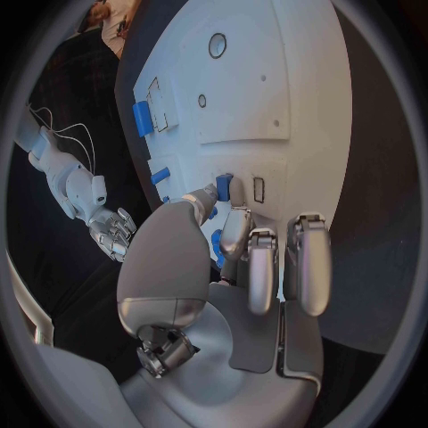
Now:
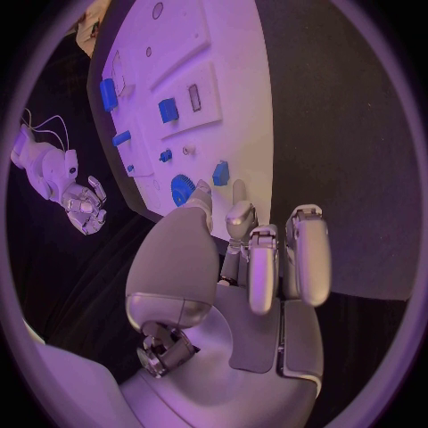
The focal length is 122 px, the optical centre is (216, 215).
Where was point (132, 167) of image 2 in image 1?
[167, 198]
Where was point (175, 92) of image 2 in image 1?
[235, 170]
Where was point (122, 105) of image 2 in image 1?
[160, 136]
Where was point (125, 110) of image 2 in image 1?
[163, 142]
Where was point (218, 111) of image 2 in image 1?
[280, 214]
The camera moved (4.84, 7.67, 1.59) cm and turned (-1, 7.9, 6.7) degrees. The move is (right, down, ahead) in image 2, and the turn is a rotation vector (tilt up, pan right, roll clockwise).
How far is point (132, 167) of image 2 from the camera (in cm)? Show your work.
In image 1: (167, 198)
Lens distortion: too large to triangulate
Depth by eye ≈ 26.0 cm
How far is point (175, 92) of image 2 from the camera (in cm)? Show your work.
In image 1: (235, 170)
Lens distortion: too large to triangulate
Depth by eye ≈ 11.6 cm
